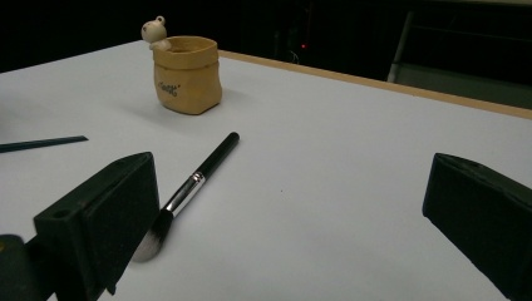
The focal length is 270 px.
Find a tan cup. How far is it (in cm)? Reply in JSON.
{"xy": [187, 65], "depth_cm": 30.1}
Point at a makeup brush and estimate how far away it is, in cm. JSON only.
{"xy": [149, 246], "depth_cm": 16.9}
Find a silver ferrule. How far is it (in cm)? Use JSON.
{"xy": [191, 186], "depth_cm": 21.6}
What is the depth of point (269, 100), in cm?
37.2
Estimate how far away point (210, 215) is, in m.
0.205
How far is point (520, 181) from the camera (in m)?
0.238
